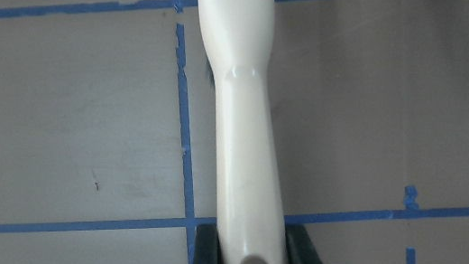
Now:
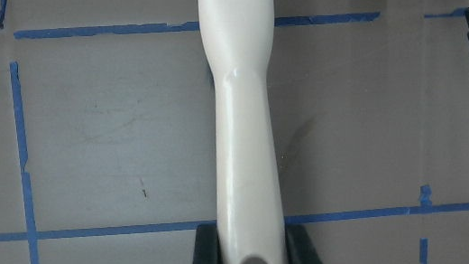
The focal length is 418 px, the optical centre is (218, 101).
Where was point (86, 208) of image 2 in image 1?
[35, 200]
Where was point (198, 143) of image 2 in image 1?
[154, 131]
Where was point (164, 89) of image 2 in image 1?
[117, 73]
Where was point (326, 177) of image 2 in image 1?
[296, 172]
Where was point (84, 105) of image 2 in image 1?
[34, 89]
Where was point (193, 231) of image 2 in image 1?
[149, 228]
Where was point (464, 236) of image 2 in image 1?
[458, 244]
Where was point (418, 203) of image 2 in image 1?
[403, 207]
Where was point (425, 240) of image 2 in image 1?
[412, 250]
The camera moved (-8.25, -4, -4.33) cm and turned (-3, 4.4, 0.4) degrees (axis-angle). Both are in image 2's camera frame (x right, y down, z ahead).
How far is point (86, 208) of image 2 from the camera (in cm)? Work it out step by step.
Same point in image 1: (35, 200)
Lens distortion: small
With the camera's turn undone = (35, 200) rotated by (3, -4.4, -0.4) degrees = (-2, 182)
Parallax in x = -2 - 86 = -88 px
Pixels from centre = -2 - 218 = -220 px
Depth = (focal length * move right - pixels from centre * move ahead) / parallax = (418 * (-8.25) - (-220) * (-4.33)) / (-88) = (-3448.5 - 952.6) / (-88) = -4401.1 / (-88) = 50.0 cm
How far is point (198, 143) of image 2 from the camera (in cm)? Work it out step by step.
Same point in image 1: (154, 131)
Lens distortion: small
With the camera's turn undone = (154, 131) rotated by (3, -4.4, -0.4) degrees = (121, 110)
Parallax in x = 121 - 198 = -77 px
Pixels from centre = 121 - 218 = -97 px
Depth = (focal length * move right - pixels from centre * move ahead) / parallax = (418 * (-8.25) - (-97) * (-4.33)) / (-77) = (-3448.5 - 420.01) / (-77) = -3868.51 / (-77) = 50.2 cm
